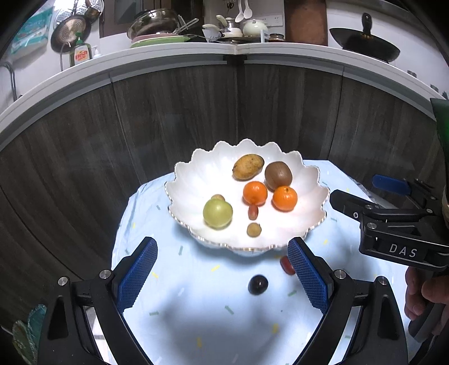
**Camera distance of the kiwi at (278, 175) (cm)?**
around 32.1 centimeters

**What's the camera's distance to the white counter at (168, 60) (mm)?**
around 355 millimeters

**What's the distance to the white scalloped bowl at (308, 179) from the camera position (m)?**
around 0.312 meters

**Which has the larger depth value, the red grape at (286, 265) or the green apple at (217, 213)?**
the green apple

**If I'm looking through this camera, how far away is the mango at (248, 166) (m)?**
around 0.364 meters

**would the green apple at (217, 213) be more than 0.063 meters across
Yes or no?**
no

